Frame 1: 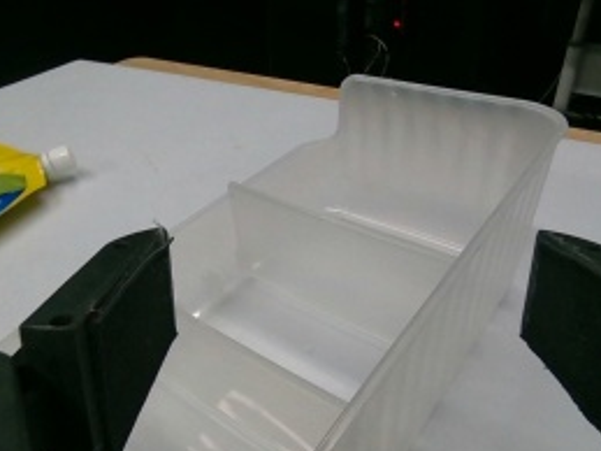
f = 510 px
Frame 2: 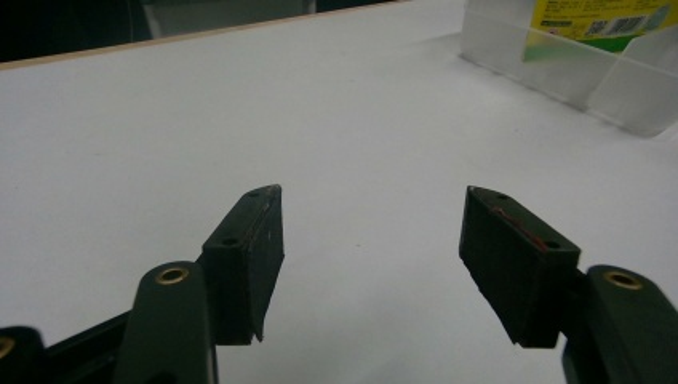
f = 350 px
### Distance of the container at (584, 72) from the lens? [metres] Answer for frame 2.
Approximately 0.296 meters.

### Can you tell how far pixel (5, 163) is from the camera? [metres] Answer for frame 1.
Depth: 0.401 meters.

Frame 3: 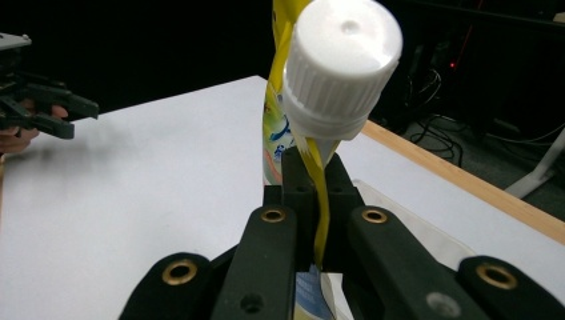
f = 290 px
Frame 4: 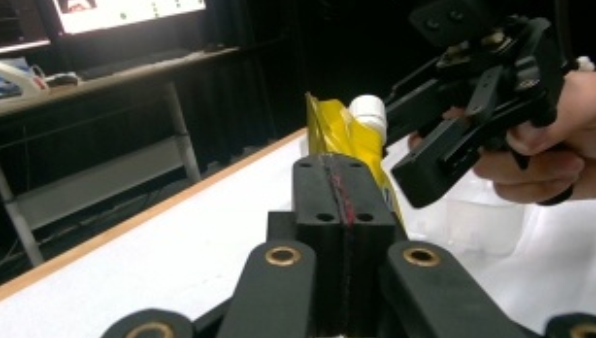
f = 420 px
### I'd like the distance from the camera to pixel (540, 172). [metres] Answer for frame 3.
Estimated at 1.331 meters.

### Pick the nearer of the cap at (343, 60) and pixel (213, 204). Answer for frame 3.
The nearer one is the cap at (343, 60).

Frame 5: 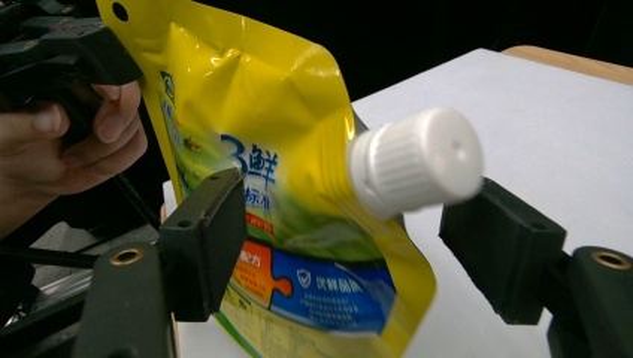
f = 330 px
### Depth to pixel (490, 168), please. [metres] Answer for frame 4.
It's roughly 0.257 meters from the lens.

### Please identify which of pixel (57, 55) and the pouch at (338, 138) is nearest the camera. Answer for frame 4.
Looks like the pouch at (338, 138).

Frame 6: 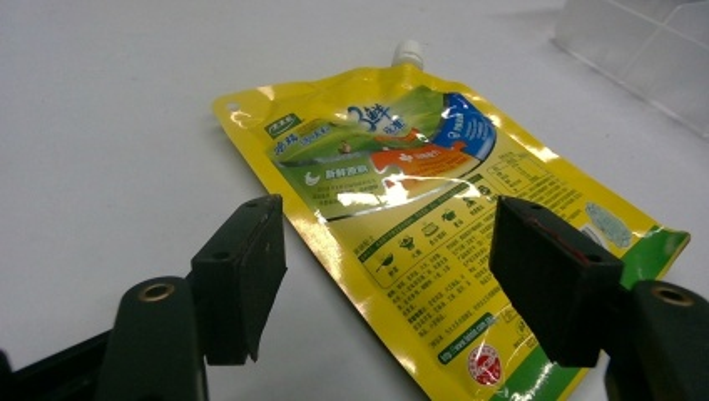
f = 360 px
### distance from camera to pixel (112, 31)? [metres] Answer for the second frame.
Its depth is about 1.504 meters.

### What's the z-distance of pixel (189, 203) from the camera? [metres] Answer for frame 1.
Roughly 0.360 meters.

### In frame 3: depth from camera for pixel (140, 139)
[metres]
0.487 meters.

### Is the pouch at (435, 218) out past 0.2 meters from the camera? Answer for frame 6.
No

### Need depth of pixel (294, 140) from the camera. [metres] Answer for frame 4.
I'd estimate 0.743 meters.

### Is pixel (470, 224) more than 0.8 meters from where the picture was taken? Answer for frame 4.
No

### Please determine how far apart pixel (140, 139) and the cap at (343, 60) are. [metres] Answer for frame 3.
About 0.493 meters apart.

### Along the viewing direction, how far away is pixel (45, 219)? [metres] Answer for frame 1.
Looks like 0.358 meters.

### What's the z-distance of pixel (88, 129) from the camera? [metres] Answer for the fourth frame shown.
Estimated at 1.688 meters.

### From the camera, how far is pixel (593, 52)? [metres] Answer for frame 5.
Pixel (593, 52) sits about 1.100 meters away.

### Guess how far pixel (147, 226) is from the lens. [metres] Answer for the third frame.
0.336 meters, roughly.

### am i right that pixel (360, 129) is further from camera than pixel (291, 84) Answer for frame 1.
No

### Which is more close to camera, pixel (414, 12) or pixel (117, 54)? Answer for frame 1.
That's pixel (117, 54).

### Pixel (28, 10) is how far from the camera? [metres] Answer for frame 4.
The camera is 1.394 meters from pixel (28, 10).

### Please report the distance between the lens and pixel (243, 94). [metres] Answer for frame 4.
It's 2.197 meters away.

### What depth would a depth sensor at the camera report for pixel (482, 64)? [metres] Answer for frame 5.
The camera is 0.449 meters from pixel (482, 64).

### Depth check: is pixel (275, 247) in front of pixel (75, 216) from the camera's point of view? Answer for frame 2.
Yes

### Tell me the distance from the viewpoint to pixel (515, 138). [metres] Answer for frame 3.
I'd estimate 1.633 meters.

